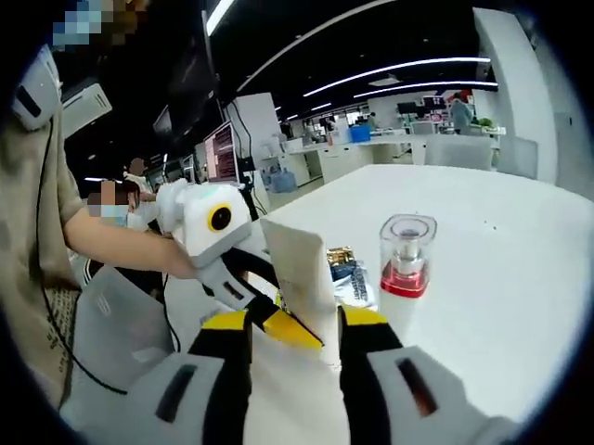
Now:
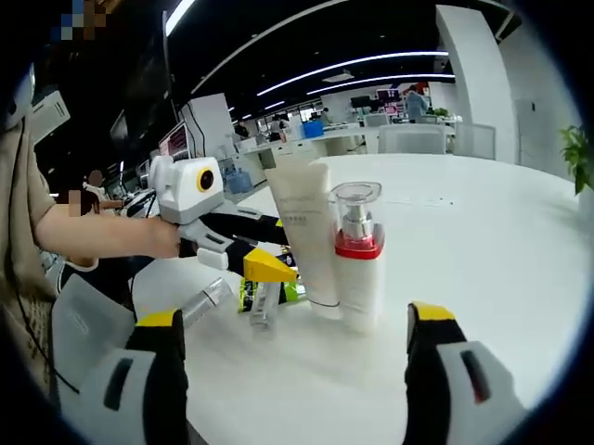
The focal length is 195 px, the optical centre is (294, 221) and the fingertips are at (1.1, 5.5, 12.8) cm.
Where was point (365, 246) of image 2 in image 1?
[411, 284]
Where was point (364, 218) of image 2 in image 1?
[415, 256]
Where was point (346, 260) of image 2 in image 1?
[391, 295]
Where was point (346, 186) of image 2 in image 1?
[400, 219]
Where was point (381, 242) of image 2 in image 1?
[427, 280]
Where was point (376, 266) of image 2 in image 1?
[419, 305]
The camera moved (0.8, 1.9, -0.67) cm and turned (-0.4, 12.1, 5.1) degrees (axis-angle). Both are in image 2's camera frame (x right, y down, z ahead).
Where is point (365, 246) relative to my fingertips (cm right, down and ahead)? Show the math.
Same point in image 1: (411, 284)
Lens distortion: too large to triangulate
Depth ≈ 13.6 cm
Right of the camera ≈ 5.2 cm
Down from the camera ≈ 1.8 cm
Offset = (right, down, depth) - fingertips = (5.2, 1.8, 13.6) - (1.1, 5.5, 12.8) = (4.1, -3.7, 0.8) cm
Between the fingers? no
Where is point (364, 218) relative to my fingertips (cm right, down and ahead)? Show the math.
Same point in image 1: (415, 256)
Lens distortion: too large to triangulate
Depth ≈ 13.4 cm
Right of the camera ≈ 5.0 cm
Down from the camera ≈ -0.3 cm
Offset = (right, down, depth) - fingertips = (5.0, -0.3, 13.4) - (1.1, 5.5, 12.8) = (3.9, -5.8, 0.6) cm
Between the fingers? no
